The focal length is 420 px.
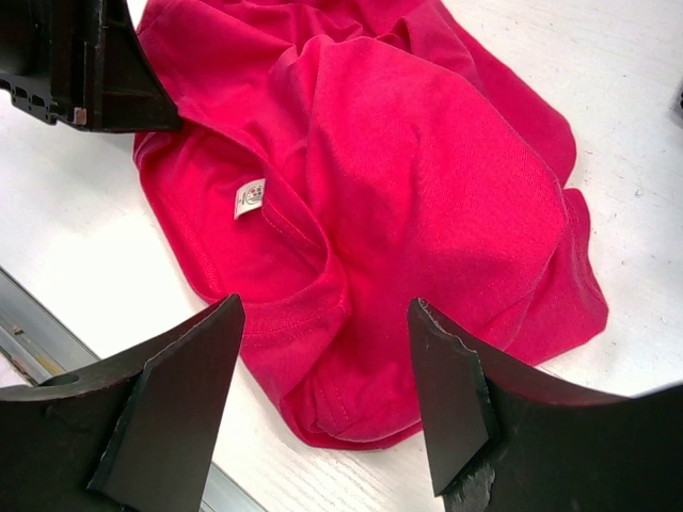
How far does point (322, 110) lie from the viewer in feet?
0.769

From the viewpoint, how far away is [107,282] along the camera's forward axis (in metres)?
0.304

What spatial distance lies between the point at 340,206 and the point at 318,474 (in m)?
0.154

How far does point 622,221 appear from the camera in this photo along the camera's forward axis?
25.8 cm

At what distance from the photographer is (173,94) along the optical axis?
0.337 m

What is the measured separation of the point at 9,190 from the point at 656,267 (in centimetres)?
48.4

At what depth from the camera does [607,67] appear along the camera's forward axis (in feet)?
0.965

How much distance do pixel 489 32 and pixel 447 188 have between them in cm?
19.1

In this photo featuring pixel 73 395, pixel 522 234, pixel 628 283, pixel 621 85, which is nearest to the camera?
pixel 73 395

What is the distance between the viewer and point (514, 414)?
0.199 feet

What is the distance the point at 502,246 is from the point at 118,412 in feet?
0.551

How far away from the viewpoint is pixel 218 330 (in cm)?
12.4

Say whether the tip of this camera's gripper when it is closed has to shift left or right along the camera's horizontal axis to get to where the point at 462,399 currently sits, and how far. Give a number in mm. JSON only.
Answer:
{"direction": "right", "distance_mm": 31}

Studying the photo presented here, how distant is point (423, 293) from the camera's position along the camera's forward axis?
20.8cm

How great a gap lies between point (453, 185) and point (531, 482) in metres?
0.167

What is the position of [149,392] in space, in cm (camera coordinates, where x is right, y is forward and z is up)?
(-3.7, 8.1, -2.5)

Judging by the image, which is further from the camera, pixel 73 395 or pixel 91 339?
pixel 91 339

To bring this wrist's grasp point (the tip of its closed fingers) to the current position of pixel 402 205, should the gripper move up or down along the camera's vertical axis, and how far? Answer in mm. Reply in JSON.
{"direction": "up", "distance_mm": 46}

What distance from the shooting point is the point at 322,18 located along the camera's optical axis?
32.6cm

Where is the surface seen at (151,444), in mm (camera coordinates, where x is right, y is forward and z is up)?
(-37, 81, -36)

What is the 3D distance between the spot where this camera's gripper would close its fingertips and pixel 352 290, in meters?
0.088

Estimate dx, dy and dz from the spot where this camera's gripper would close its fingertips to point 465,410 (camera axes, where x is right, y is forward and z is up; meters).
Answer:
(0.031, -0.065, -0.013)

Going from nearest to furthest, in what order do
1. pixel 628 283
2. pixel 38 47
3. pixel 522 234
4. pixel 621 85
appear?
pixel 522 234 < pixel 38 47 < pixel 628 283 < pixel 621 85

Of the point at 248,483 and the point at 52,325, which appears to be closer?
the point at 248,483

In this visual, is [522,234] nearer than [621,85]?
Yes

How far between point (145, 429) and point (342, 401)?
5.99 inches

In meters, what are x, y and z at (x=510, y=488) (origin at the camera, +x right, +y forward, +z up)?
(0.027, 0.067, -0.037)
